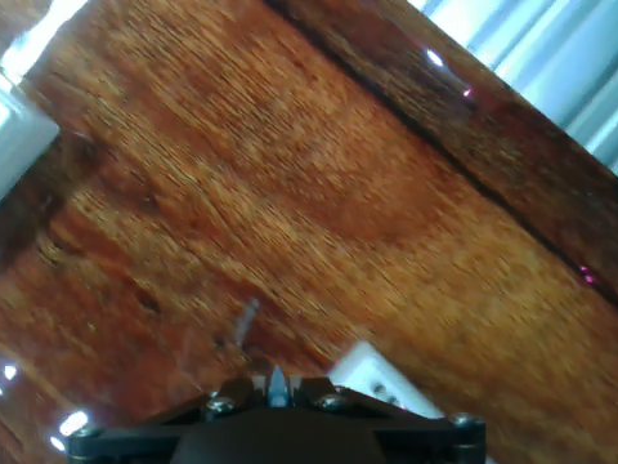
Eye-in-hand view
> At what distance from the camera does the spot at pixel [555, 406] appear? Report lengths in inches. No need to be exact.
16 in.
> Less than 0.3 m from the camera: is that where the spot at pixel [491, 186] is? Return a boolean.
False
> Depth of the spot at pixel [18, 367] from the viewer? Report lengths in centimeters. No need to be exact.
41 cm.
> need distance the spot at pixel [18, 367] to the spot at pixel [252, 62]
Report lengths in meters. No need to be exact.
0.27 m.
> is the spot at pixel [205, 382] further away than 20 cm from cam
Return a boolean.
True
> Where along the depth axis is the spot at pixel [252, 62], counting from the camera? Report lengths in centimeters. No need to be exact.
40 cm.
